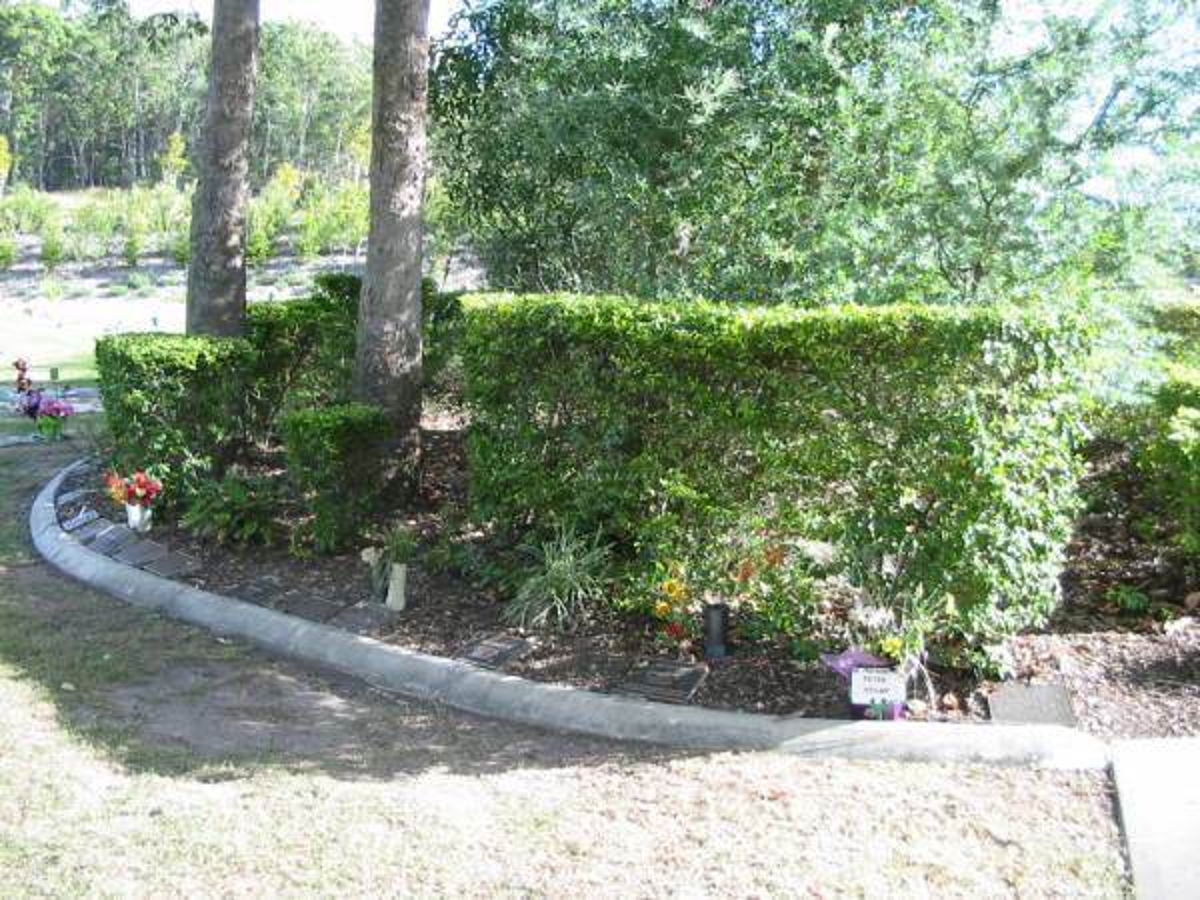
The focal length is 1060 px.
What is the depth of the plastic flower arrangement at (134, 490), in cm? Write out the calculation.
Edge pixels: (106, 488), (162, 488)
True size ≈ 37.4 cm
Apparent size = 162 - 106 = 56 px
Depth = focal length × true size / apparent size = 1060 × 37.4 / 56 = 707.9 cm
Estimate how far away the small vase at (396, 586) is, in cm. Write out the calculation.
Edge pixels: (400, 562), (394, 611)
True size ≈ 27.0 cm
Apparent size = √((400 - 394)² + (611 - 562)²) = 49 px
Depth = focal length × true size / apparent size = 1060 × 27.0 / 49 = 584.1 cm
